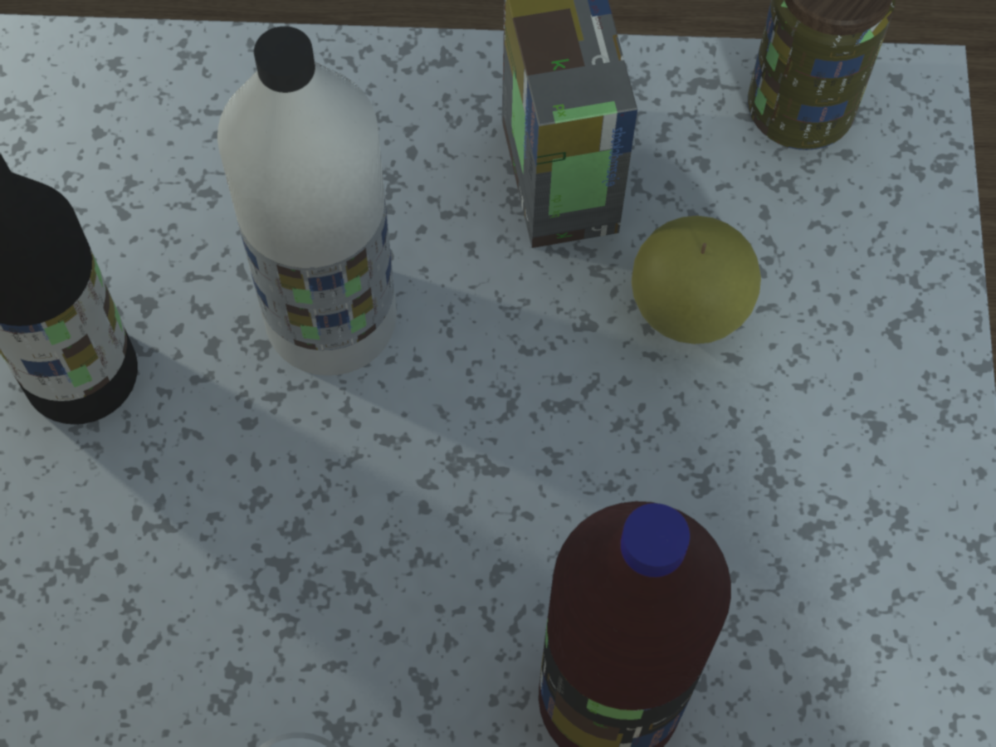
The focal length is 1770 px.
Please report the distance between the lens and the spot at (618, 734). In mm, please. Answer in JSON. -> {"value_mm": 977}
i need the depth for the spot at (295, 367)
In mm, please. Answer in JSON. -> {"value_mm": 1168}
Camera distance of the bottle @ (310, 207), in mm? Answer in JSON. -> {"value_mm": 961}
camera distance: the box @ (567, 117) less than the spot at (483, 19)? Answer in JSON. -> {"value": true}
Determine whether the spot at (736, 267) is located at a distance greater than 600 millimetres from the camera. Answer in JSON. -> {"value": true}
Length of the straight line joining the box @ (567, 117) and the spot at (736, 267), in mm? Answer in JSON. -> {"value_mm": 151}
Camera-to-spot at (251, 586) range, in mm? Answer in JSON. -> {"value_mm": 1108}
